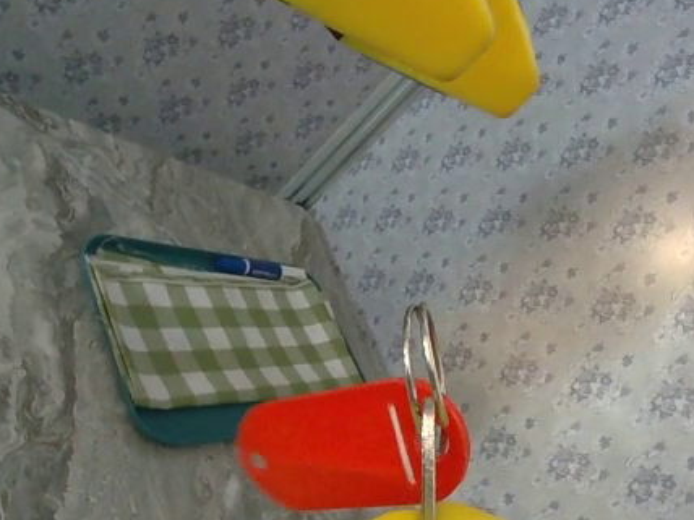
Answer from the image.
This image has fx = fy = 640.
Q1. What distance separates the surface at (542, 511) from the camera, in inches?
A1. Roughly 25.4 inches from the viewpoint.

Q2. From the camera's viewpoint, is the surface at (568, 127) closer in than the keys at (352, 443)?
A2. No.

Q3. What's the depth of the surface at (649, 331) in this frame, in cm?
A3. That's 61.4 centimeters.

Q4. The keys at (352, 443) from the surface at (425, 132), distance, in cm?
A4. It comes to 81.4 centimeters.

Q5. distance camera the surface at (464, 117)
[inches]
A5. Around 33.2 inches.

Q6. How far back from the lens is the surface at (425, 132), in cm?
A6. Roughly 88.5 centimeters.

